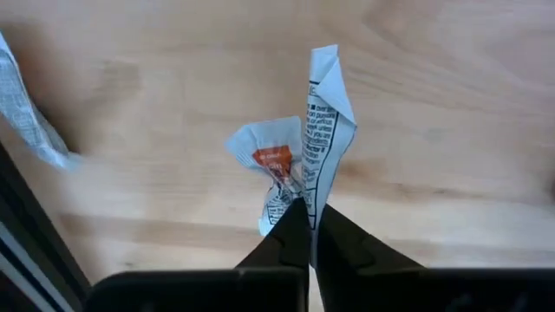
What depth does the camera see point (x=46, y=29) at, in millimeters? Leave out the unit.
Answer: 92
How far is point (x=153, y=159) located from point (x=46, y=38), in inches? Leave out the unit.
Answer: 2.2
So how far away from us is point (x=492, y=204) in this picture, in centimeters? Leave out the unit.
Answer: 14.7
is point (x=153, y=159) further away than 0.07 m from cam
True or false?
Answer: true
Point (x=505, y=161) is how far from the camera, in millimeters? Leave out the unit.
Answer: 128
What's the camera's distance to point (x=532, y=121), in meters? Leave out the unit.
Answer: 0.114
